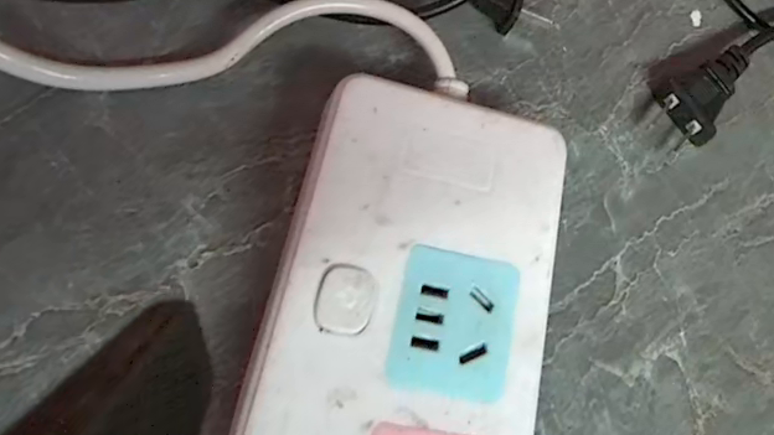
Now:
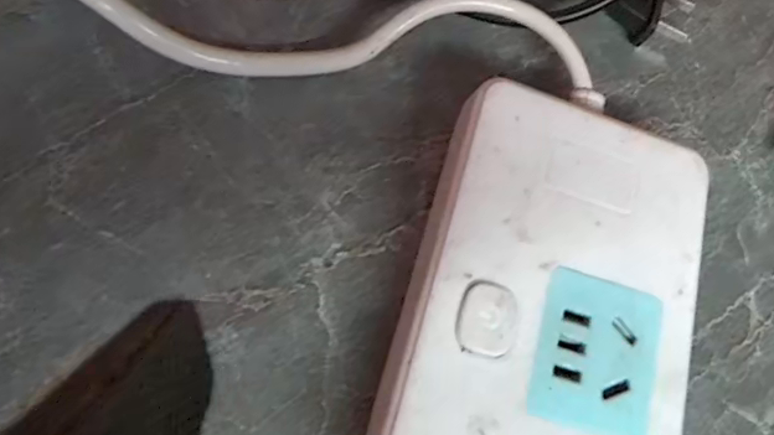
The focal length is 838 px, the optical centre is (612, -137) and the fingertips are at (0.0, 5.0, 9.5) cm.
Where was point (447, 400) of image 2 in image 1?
[305, 378]
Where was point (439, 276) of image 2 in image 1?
[297, 264]
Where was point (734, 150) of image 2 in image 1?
[602, 126]
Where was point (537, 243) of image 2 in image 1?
[395, 225]
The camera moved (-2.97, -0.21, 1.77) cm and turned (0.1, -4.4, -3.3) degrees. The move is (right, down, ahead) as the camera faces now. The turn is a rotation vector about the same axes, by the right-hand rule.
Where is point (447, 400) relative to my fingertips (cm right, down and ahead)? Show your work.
Match in image 1: (305, 378)
Lens distortion: small
With the camera's turn undone = (305, 378) rotated by (-0.1, 4.4, 3.3) degrees = (348, 350)
Shift in x = 348 − 447 = -99 px
Pixels from centre = 348 − 612 = -264 px
Depth = (focal length × move right − pixels from centre × move ahead) / shift = (838 × (-2.97) − (-264) × 1.77) / (-99) = (-2488.86 − (-467.28)) / (-99) = -2021.58 / (-99) = 20.4 cm
Right of the camera ≈ -4.0 cm
Down from the camera ≈ 12.3 cm
From the fingertips = (right, down, depth) − fingertips = (-4.0, 12.3, 20.4) − (0.0, 5.0, 9.5) = (-4.0, 7.3, 10.9) cm
Between the fingers? no
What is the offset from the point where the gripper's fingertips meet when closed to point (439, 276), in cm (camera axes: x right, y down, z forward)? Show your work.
Match in image 1: (297, 264)
Lens distortion: small
With the camera's turn undone = (297, 264) rotated by (-0.1, 4.4, 3.3) degrees = (347, 239)
Shift in x = 347 − 439 = -92 px
Pixels from centre = 347 − 612 = -265 px
Depth = (focal length × move right − pixels from centre × move ahead) / shift = (838 × (-2.97) − (-265) × 1.77) / (-92) = (-2488.86 − (-469.05)) / (-92) = -2019.81 / (-92) = 22.0 cm
Right of the camera ≈ -4.5 cm
Down from the camera ≈ 10.2 cm
From the fingertips = (right, down, depth) − fingertips = (-4.5, 10.2, 22.0) − (0.0, 5.0, 9.5) = (-4.5, 5.2, 12.5) cm
Between the fingers? no
